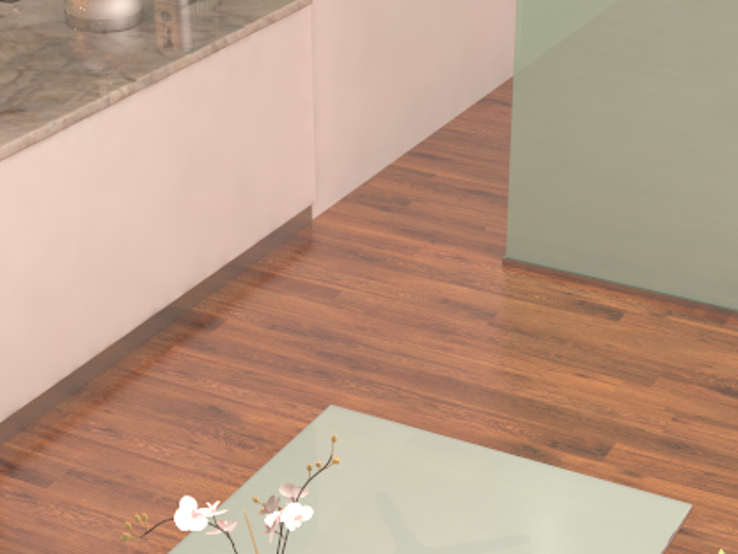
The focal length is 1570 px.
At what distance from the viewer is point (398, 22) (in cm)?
651

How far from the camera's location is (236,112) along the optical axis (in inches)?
217

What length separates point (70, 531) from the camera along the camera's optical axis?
171 inches

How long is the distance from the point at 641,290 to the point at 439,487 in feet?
7.46

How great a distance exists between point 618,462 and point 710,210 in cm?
115

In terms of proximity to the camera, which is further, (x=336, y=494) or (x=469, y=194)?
(x=469, y=194)

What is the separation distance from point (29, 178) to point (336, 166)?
6.24 feet

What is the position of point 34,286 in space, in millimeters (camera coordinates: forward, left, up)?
(4704, 981, -35)

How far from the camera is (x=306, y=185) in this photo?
6.04 meters

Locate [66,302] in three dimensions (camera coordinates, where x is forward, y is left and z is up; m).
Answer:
(4.86, 0.92, -0.08)

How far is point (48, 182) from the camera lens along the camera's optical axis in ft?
15.3

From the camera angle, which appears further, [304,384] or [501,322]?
[501,322]

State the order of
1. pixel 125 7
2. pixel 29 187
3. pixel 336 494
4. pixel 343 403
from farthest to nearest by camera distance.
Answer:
pixel 125 7, pixel 343 403, pixel 29 187, pixel 336 494

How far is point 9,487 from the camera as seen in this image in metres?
4.54

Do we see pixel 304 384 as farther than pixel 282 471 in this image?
Yes

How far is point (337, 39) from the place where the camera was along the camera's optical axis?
20.0 feet

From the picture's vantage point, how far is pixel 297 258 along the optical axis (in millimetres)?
5896

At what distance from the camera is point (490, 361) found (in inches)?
204

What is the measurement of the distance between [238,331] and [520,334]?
0.96m

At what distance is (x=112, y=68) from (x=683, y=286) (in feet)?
6.84

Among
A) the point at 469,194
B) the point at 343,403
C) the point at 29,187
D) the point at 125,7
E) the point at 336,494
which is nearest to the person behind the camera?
the point at 336,494

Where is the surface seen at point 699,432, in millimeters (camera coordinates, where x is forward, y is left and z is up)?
(4778, -1025, -479)

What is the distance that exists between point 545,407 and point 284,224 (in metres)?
1.51
